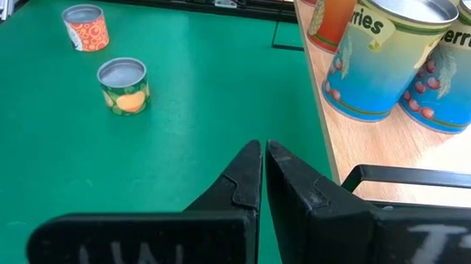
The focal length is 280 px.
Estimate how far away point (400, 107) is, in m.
0.262
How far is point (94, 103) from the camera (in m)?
0.414
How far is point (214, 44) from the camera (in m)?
0.557
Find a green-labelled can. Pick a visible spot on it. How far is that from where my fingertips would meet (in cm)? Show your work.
Where the fingertips would meet: pixel (268, 155), depth ≈ 10.9 cm
Green-labelled can: pixel (121, 73), depth ≈ 39.3 cm
Forward = object depth - fingertip depth = 39.3 - 10.9 = 28.4 cm
Right of the fingertips ≈ -17.9 cm
Down from the fingertips ≈ -6.7 cm
Total distance = sqrt(forward^2 + right^2 + down^2) = sqrt(28.4^2 + (-17.9)^2 + (-6.7)^2) = 34.2 cm
